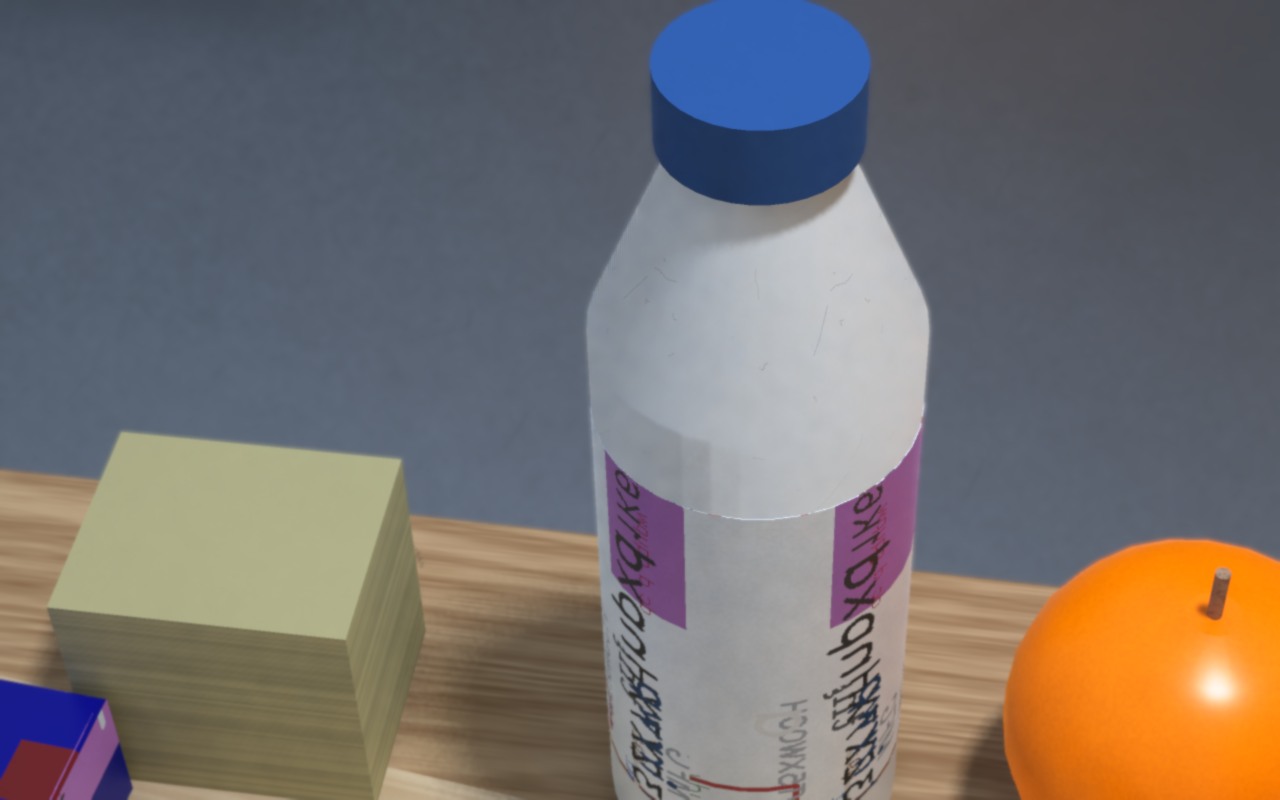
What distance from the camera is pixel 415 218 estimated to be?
1.758 metres

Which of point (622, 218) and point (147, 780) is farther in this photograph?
point (622, 218)

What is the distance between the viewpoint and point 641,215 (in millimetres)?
353

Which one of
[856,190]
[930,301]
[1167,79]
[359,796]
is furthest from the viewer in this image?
[1167,79]

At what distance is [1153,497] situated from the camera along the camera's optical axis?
1551mm

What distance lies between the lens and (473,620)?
18.77 inches

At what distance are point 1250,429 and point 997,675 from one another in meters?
1.174

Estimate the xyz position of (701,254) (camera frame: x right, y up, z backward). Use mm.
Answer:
(9, 20, -342)

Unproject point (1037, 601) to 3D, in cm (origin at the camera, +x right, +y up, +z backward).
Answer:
(7.7, -3.9, -47.6)

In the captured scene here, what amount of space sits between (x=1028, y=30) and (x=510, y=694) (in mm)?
1505

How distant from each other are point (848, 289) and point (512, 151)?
4.846 ft

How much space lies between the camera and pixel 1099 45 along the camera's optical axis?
1.878 meters

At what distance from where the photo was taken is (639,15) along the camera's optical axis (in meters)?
1.921

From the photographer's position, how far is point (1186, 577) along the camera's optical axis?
15.84 inches

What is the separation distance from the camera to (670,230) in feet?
1.130

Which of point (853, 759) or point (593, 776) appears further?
point (593, 776)

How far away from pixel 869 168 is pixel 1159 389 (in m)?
0.290
